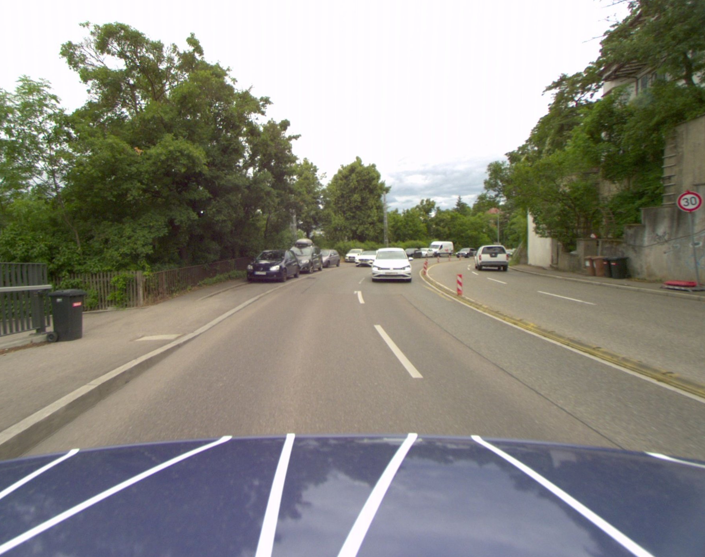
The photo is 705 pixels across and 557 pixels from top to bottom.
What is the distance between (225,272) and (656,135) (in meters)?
19.0

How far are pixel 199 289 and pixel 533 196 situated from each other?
17274mm

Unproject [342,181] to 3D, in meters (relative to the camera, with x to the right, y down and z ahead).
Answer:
(-1.88, -13.48, 49.76)

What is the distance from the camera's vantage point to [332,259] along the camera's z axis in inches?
1112

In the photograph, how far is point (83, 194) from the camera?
8875 millimetres

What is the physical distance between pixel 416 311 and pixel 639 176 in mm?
16175

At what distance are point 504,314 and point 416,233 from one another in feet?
202

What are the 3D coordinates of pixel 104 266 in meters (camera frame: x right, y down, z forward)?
(-7.28, -0.31, 9.48)

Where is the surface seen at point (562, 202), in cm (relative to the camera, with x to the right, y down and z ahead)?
(1164, -443, 2282)

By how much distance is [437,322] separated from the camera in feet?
28.5

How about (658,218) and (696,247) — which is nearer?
(696,247)

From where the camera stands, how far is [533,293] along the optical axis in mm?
14479

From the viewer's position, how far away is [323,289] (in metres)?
14.8

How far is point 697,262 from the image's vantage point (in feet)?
45.5

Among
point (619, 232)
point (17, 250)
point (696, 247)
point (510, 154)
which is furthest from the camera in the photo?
point (510, 154)

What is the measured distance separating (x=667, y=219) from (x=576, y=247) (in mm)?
7634

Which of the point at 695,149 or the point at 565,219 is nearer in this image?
the point at 695,149

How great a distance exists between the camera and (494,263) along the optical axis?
25.1m

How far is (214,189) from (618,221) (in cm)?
1910

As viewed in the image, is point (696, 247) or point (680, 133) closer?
point (696, 247)

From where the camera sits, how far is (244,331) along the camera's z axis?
24.1 feet

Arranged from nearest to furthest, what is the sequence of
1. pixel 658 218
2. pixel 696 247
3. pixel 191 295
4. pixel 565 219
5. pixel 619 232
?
pixel 191 295 → pixel 696 247 → pixel 658 218 → pixel 619 232 → pixel 565 219

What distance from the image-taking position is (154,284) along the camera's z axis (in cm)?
1005
